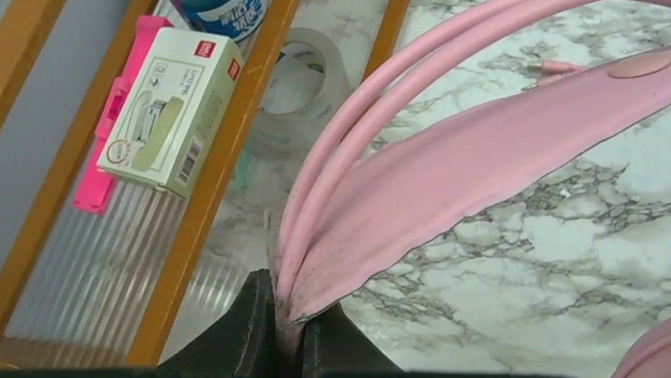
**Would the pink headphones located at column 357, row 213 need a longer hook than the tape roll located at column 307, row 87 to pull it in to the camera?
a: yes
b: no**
b: no

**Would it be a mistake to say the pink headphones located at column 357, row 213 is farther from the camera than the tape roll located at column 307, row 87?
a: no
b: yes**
b: yes

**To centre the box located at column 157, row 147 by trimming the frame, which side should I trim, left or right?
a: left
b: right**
b: right

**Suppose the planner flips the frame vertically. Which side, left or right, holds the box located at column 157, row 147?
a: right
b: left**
b: left

